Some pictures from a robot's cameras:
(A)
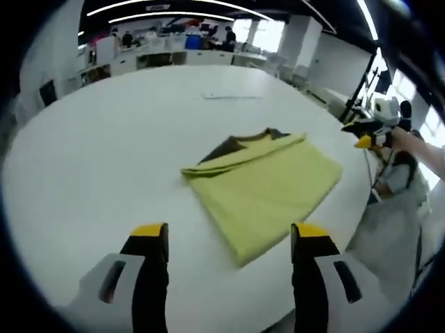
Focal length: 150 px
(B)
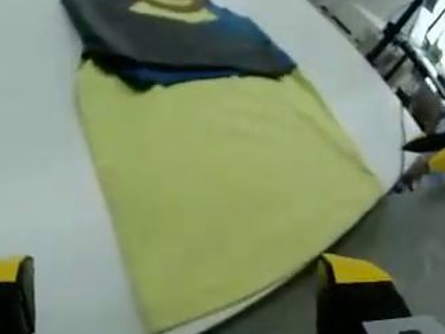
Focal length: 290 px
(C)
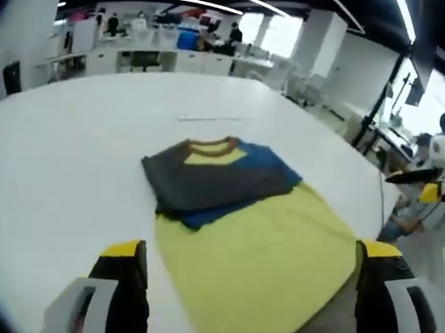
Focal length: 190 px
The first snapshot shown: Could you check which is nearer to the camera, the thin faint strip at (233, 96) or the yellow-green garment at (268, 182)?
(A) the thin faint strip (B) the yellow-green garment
B
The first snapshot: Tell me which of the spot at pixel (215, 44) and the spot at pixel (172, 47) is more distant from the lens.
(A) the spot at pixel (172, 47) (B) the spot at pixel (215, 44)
B
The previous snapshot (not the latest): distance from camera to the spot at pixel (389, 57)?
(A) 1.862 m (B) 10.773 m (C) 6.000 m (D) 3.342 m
A
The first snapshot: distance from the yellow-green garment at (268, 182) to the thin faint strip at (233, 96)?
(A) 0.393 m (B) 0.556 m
A
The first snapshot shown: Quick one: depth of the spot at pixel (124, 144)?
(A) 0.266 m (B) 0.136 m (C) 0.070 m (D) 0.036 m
A
